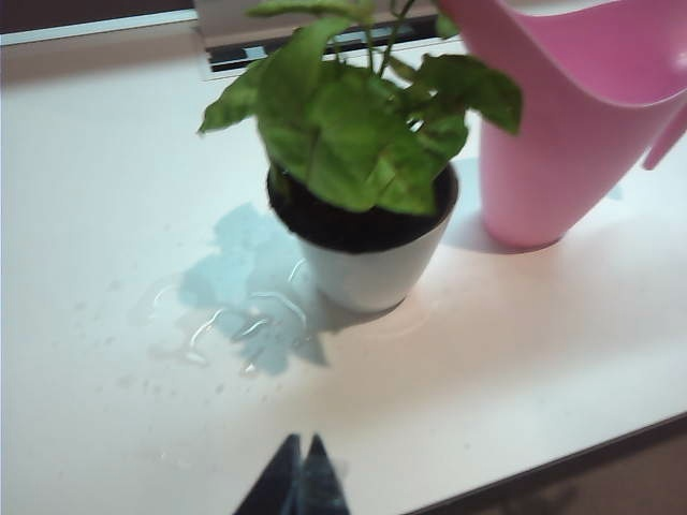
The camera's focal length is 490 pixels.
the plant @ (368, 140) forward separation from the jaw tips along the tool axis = 14.0 cm
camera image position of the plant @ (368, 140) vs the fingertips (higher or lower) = Higher
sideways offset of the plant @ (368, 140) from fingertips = Right 1.5 cm
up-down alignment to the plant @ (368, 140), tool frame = Up 2.3 cm
